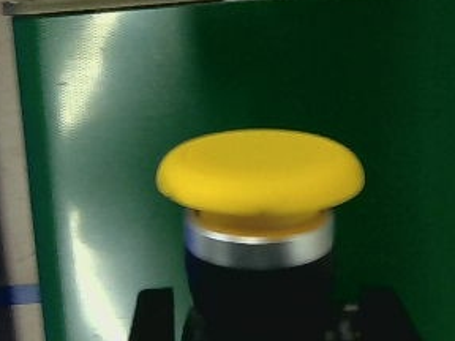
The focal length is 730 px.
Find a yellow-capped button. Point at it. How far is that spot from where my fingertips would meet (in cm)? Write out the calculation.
Where the fingertips would meet: pixel (277, 329), depth ≈ 16.0 cm
Yellow-capped button: pixel (256, 179), depth ≈ 14.3 cm
Ahead = object depth - fingertip depth = 14.3 - 16.0 = -1.7 cm
Right of the fingertips ≈ -0.5 cm
Down from the fingertips ≈ -3.6 cm
Straight-line distance = sqrt(ahead^2 + right^2 + down^2) = sqrt((-1.7)^2 + (-0.5)^2 + (-3.6)^2) = 4.0 cm
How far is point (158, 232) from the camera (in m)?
0.252
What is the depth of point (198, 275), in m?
0.146
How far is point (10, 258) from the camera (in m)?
0.332
